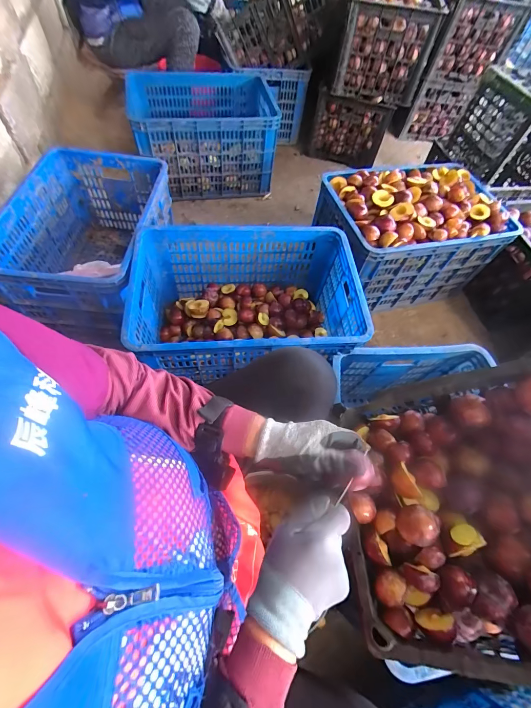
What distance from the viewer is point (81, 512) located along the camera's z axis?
0.195 meters

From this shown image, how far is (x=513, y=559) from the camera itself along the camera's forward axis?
1.335ft

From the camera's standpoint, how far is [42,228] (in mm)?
900

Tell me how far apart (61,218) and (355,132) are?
3.720 ft

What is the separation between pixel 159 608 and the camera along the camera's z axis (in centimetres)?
21.9

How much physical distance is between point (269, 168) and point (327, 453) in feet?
4.196

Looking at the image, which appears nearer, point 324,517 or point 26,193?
point 324,517

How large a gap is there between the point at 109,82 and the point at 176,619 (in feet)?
6.016

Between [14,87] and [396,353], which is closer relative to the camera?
[396,353]

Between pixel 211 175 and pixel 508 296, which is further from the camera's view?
pixel 211 175

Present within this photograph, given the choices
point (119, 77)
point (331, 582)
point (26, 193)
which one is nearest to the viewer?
point (331, 582)

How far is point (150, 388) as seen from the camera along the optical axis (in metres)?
0.371

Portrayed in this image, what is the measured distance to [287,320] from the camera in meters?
0.977

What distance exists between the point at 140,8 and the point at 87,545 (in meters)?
1.687

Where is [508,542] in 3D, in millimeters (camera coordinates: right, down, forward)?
(326, 253, 416)

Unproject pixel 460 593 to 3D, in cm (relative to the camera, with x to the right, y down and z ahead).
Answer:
(25.8, 31.7, 41.1)

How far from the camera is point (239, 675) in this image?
0.253 metres

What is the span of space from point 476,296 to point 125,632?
1248mm

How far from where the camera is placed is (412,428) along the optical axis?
22.25 inches

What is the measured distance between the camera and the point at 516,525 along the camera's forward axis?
420mm

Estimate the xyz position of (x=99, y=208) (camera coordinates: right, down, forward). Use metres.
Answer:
(-0.578, -0.507, 1.083)

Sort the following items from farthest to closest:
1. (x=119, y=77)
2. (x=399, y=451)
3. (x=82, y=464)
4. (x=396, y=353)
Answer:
(x=119, y=77) > (x=396, y=353) > (x=399, y=451) > (x=82, y=464)

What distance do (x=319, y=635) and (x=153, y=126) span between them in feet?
5.014
